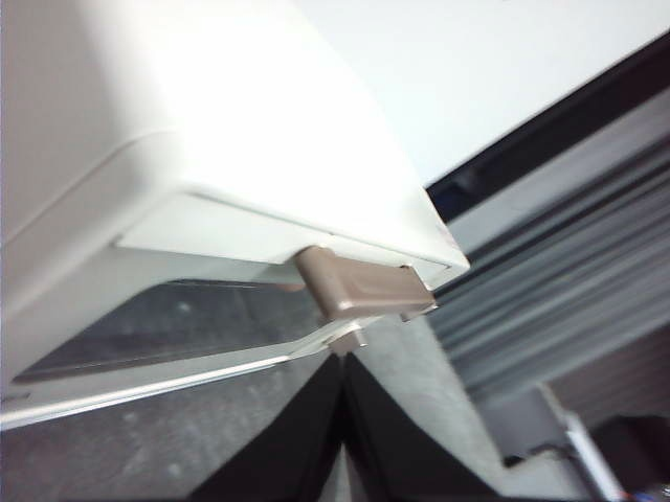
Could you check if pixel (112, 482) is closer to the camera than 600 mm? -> Yes.
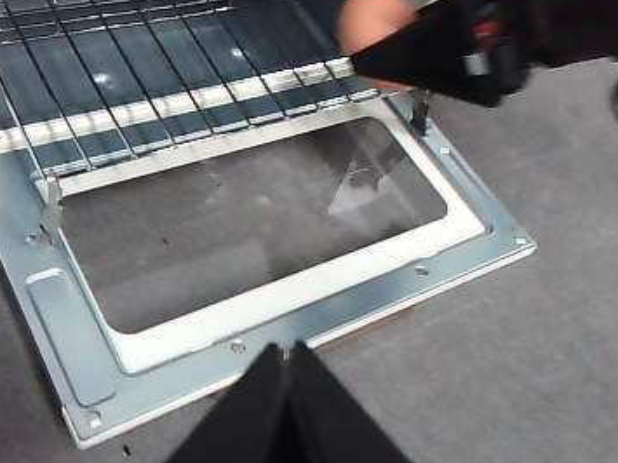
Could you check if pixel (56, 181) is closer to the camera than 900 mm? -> Yes.
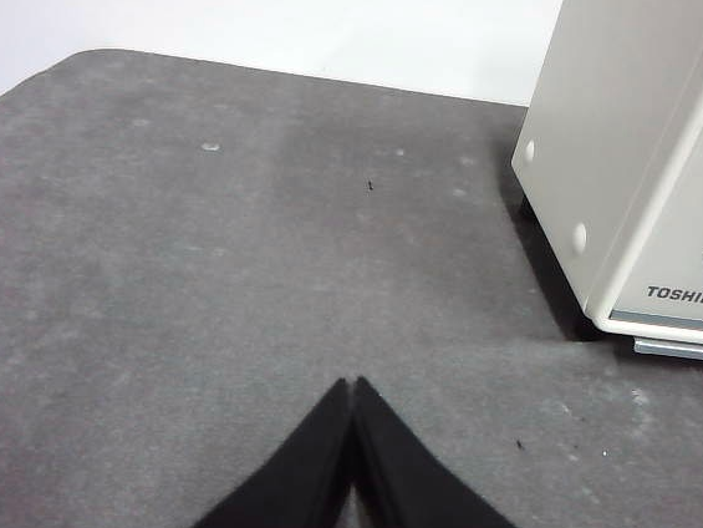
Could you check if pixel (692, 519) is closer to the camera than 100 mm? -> No.
